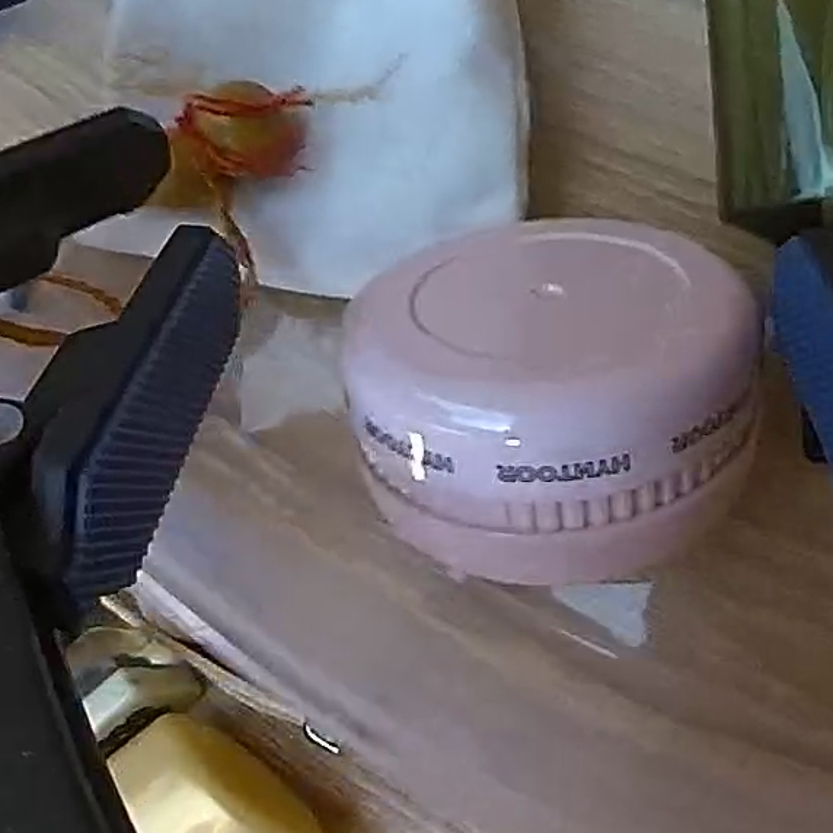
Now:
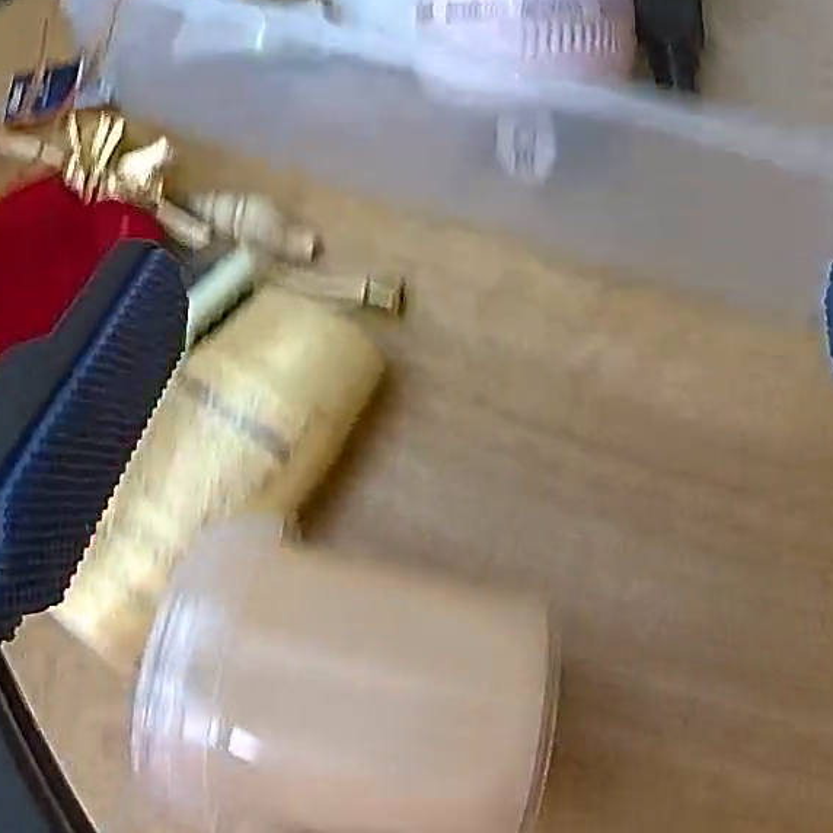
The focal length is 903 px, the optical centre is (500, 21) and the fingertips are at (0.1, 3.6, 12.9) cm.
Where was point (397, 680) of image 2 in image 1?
out of view
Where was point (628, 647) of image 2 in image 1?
out of view
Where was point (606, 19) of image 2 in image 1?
[699, 460]
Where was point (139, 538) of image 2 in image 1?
out of view
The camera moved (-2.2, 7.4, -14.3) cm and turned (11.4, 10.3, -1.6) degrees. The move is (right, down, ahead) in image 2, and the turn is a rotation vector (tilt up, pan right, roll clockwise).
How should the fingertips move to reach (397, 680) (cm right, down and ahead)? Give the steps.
In image 1: out of view, so can't triangulate
Depth by eye ≈ 11.6 cm
Right of the camera ≈ -1.6 cm
Down from the camera ≈ 10.6 cm
Offset = (right, down, depth) - fingertips = (-1.6, 10.6, 11.6) - (0.1, 3.6, 12.9) = (-1.7, 7.0, -1.3) cm
If I closed now, would that point be between the fingertips? no
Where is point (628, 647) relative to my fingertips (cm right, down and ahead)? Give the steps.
In image 1: out of view, so can't triangulate
Depth by eye ≈ 16.1 cm
Right of the camera ≈ 2.8 cm
Down from the camera ≈ 13.7 cm
Offset = (right, down, depth) - fingertips = (2.8, 13.7, 16.1) - (0.1, 3.6, 12.9) = (2.7, 10.1, 3.2) cm
If I closed now, would that point be between the fingertips? no
